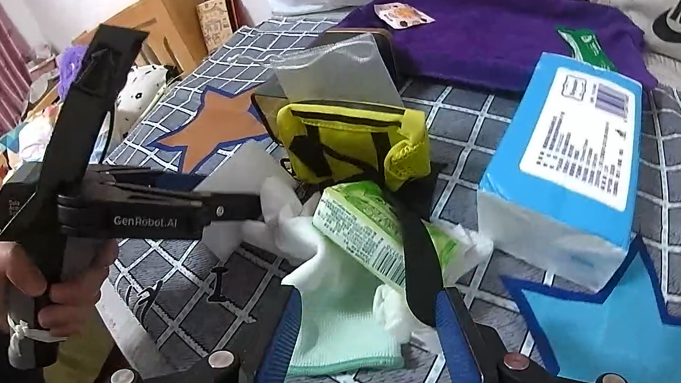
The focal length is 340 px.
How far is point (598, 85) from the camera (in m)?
0.191
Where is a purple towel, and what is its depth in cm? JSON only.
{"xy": [487, 38], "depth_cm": 35.5}
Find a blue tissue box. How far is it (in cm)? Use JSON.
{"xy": [557, 186], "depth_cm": 15.8}
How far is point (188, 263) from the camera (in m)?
0.250
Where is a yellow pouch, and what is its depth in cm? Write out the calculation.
Pixel: (332, 141)
Edges: (277, 137), (428, 151)
Span in the image = √((428 − 277)² + (151 − 137)²) = 152 px
Physical span ≈ 10.5 cm
Depth = focal length × physical span / span in the image = 340 × 10.5 / 152 = 23.5 cm
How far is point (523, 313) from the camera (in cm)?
17.7
